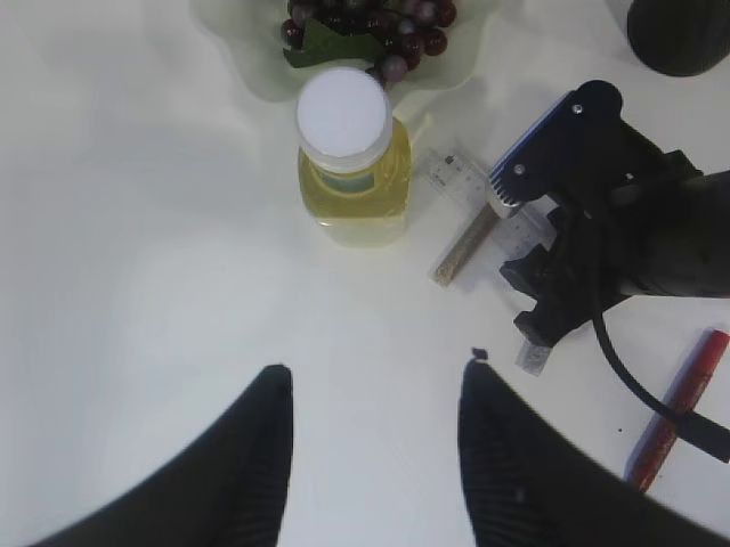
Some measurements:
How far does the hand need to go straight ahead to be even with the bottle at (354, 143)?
12.6 cm.
